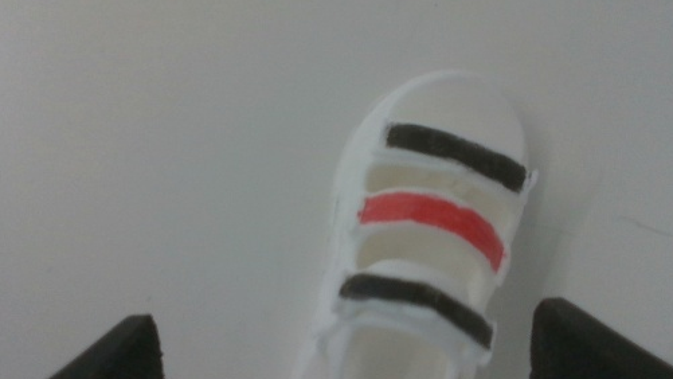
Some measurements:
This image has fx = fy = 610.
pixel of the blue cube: no blue cube in this image
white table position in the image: x=106, y=132
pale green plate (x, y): not found
